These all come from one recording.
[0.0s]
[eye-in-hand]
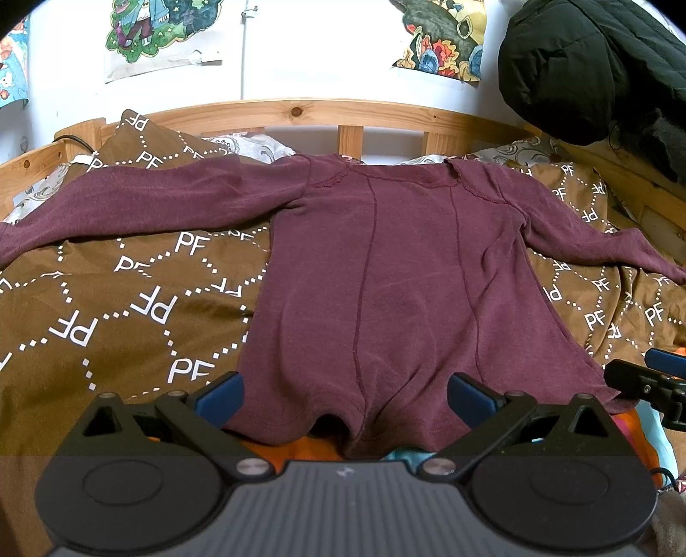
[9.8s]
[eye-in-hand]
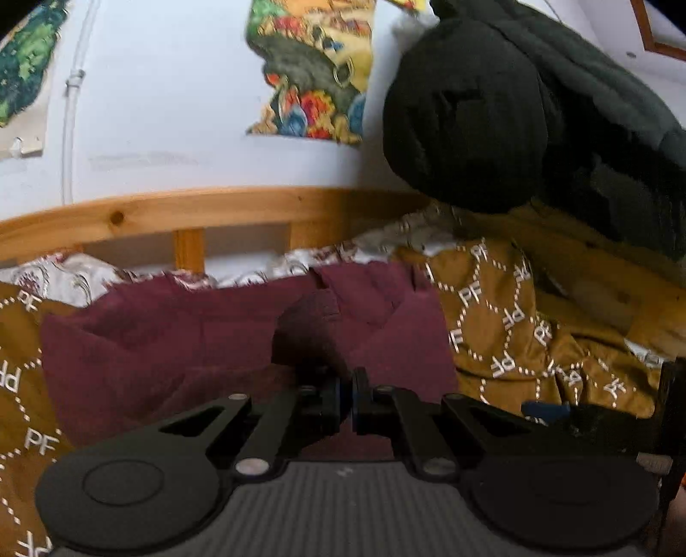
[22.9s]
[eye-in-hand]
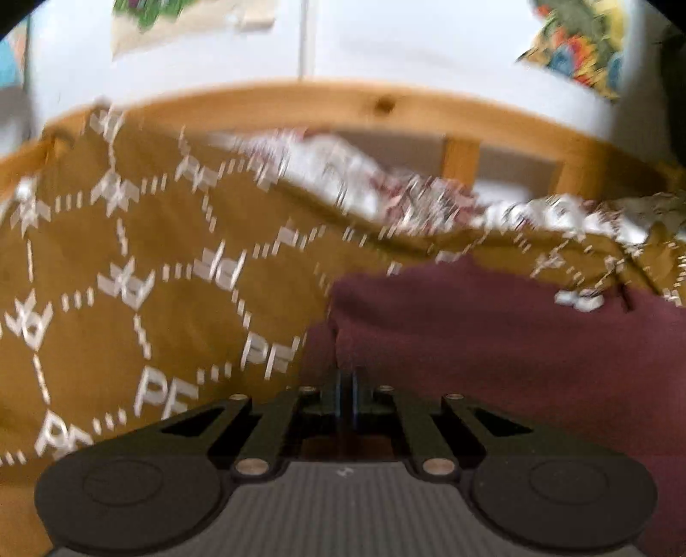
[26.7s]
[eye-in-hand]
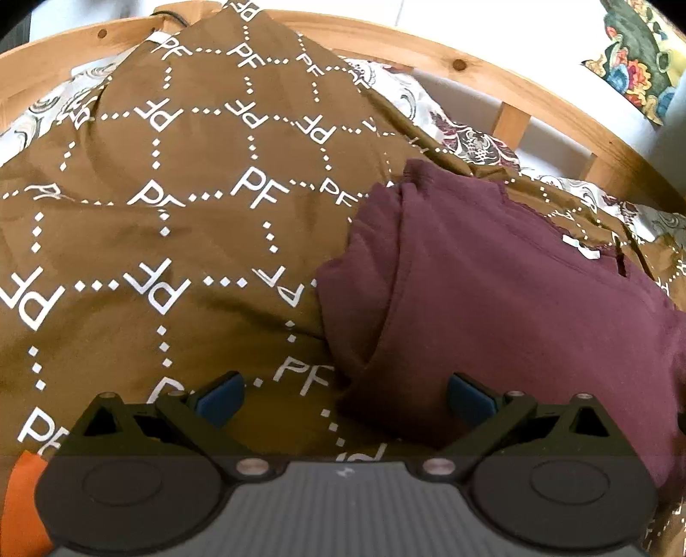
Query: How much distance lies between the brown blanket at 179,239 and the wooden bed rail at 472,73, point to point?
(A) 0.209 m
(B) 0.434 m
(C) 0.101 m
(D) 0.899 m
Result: B
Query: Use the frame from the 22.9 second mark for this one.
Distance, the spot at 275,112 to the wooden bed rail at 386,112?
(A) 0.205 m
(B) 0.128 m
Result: B
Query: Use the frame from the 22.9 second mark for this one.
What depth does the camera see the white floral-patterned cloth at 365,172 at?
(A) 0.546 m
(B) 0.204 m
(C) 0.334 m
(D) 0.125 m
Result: C
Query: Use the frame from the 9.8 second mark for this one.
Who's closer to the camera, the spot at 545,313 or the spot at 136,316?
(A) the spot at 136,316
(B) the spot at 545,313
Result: A
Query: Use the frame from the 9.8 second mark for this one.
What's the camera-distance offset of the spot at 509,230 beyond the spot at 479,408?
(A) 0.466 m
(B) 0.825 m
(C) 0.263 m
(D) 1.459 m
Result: A
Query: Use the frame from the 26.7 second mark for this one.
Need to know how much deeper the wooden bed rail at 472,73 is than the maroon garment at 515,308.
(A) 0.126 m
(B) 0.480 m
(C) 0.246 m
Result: A
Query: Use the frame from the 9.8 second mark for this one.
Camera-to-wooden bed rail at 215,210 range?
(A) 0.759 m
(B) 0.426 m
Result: B
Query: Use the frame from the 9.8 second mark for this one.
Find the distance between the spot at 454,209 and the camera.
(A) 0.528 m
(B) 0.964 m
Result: A
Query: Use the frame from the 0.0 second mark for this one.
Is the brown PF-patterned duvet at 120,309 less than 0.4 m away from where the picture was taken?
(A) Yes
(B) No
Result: A
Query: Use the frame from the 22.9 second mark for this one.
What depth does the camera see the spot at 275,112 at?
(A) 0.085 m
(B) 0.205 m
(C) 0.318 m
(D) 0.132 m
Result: C
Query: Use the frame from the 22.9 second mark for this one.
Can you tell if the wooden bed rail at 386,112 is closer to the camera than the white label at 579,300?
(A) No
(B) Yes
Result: A
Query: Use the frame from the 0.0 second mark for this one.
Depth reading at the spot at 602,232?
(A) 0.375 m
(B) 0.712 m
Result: A
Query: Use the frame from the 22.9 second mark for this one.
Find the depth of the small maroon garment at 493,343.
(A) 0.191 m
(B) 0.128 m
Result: A
